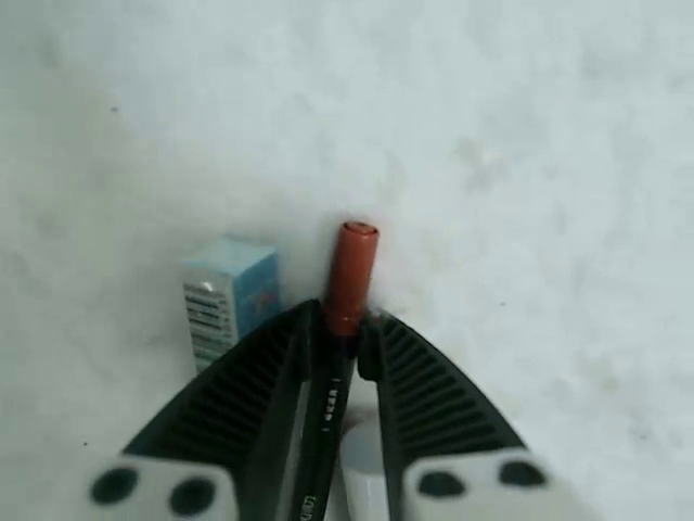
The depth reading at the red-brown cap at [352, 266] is 13.4 cm.
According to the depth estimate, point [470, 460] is 8.1 cm from the camera.
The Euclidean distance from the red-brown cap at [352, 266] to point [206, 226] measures 4.4 cm.
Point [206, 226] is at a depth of 13.9 cm.
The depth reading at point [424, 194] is 13.2 cm.
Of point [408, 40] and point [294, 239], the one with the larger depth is point [294, 239].
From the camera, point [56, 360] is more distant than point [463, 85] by 3.7 cm.
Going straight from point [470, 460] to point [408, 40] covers 9.4 cm.
